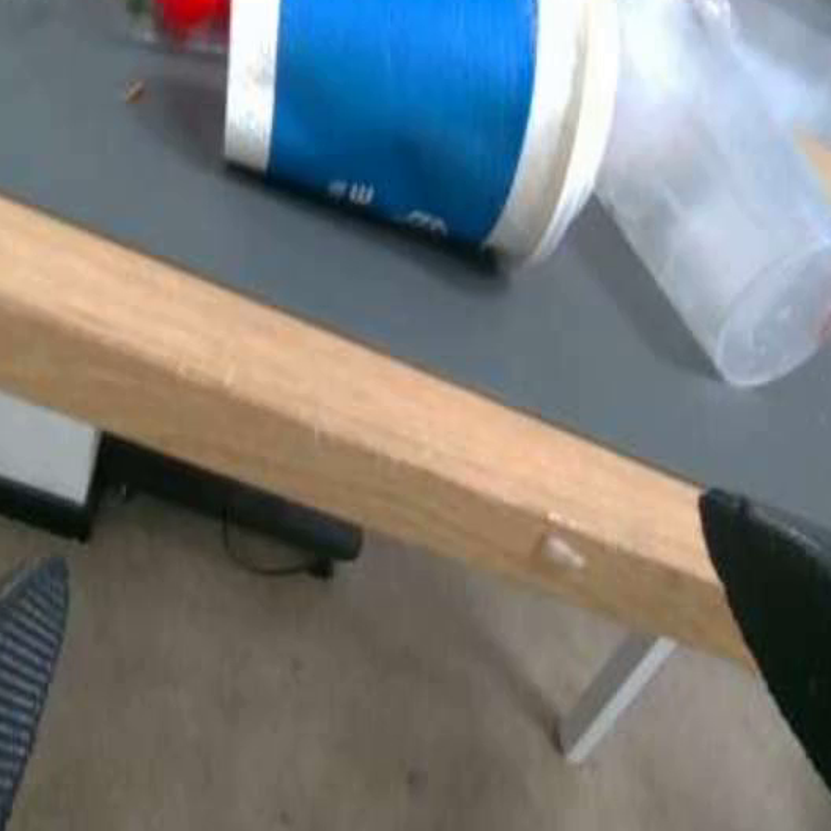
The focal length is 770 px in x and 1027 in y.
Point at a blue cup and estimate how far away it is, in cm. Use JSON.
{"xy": [422, 77], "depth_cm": 23.0}
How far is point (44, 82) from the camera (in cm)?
24.4
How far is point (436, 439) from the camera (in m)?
0.204
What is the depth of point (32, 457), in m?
1.037
